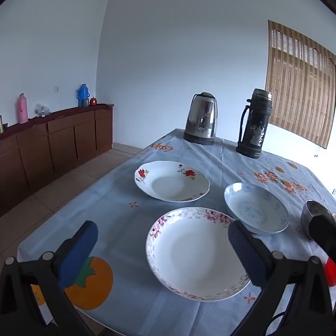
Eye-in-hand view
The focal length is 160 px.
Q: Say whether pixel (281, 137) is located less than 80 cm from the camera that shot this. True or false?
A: false
